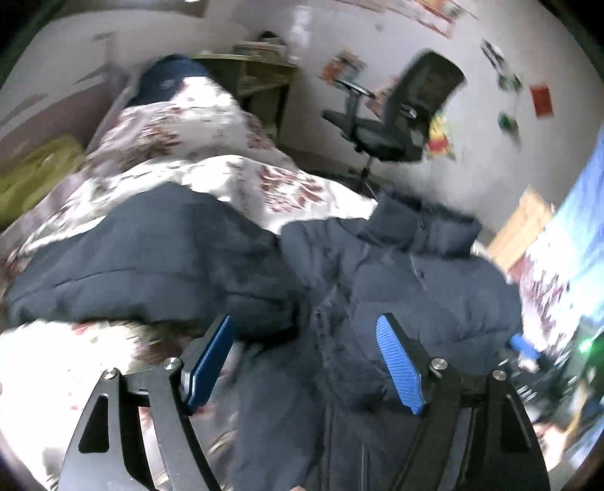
Checking: how far is the black office chair at (403, 117) from the dark navy puffer jacket at (407, 279)?
818 millimeters
Please compare the dark navy puffer jacket at (407, 279) and the black office chair at (403, 117) and say which is nearer to the camera.
the dark navy puffer jacket
Taking 820 millimeters as the threshold, is pixel (238, 184) beyond it from the camera?
no
How far does pixel (238, 184) sit from pixel (361, 204)?
265 millimeters
Camera-to-pixel (459, 126) range?
1335 millimeters
Looking at this photo, what's the depth of pixel (495, 178)?
1515 millimeters
Check whether pixel (150, 394) lies at a greater depth than pixel (413, 251).
no
